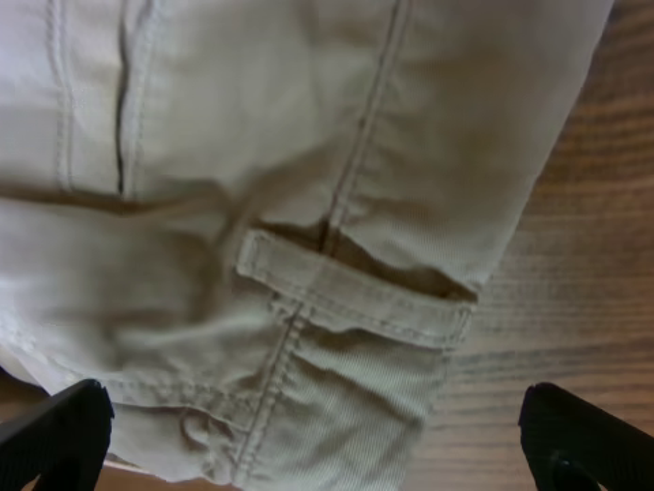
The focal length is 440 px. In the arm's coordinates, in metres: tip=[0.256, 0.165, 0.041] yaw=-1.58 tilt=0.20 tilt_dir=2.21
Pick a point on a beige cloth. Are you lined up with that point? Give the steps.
Beige cloth: pixel (207, 183)
Spot straight below the gripper: (319, 378)
Gap right in the image ≈ -0.030 m
Gap up in the image ≈ 0.038 m
Image right, in the arm's axes = (cos(yaw), sin(yaw)) = (cos(-1.58), sin(-1.58)) = (-0.009, -1.000)
Image up, in the arm's axes = (-sin(yaw), cos(yaw)) = (1.000, -0.009)
Move = gap right × image right + gap up × image up = -0.030 × (-0.009, -1.000) + 0.038 × (1.000, -0.009) = (0.038, 0.030) m
Goal = tip + move = (0.256, 0.165) + (0.038, 0.030) = (0.294, 0.195) m
Length of the move = √(0.038² + 0.030²) = 0.048 m
Lined up (within 0.02 m)? 0.048 ≥ 0.02, so no
